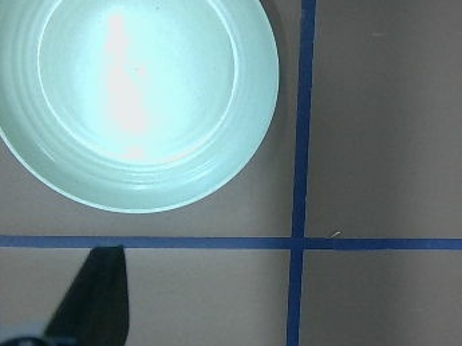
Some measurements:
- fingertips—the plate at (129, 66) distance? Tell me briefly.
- The gap is 11.8 inches.
